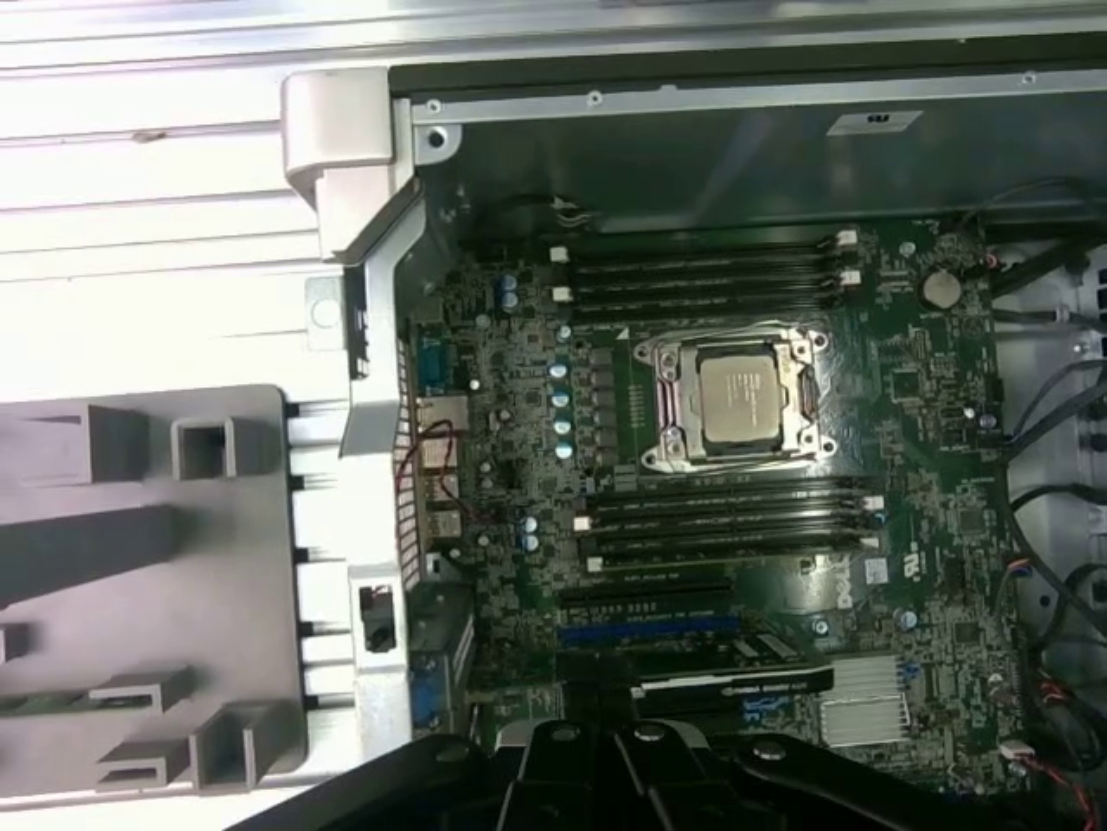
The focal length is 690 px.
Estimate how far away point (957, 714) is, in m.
0.356
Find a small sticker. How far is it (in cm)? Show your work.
Location: (855, 122)
Edge pixels: (832, 125), (913, 120)
Size in pixels = sqrt((913 - 832)^2 + (125 - 120)^2) = 81 px
Physical size: about 2.8 cm
Depth = focal length * physical size / size in pixels = 690 * 2.8 / 81 = 23.9 cm
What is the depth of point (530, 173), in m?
0.271
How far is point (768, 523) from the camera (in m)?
0.356
